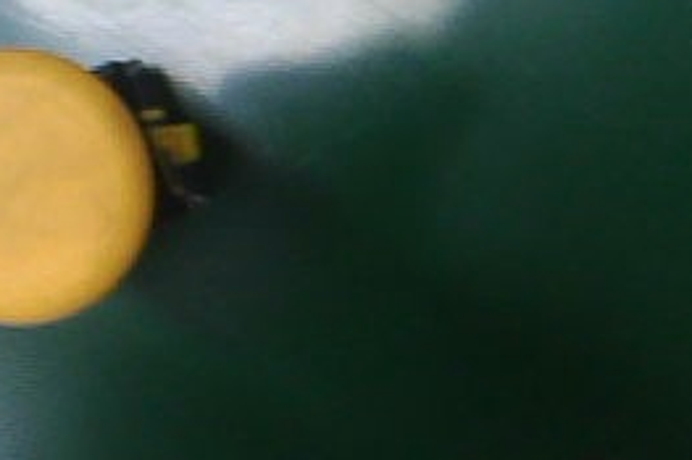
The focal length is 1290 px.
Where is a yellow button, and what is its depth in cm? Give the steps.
Location: (19, 185)
Opposite edges: (17, 51), (17, 324)
Span in pixels = 324 - 51 = 273 px
Actual span ≈ 3.8 cm
Distance = focal length · actual span / span in pixels = 1290 · 3.8 / 273 = 18.0 cm
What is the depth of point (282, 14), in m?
0.246
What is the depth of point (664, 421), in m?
0.248
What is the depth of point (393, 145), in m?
0.247
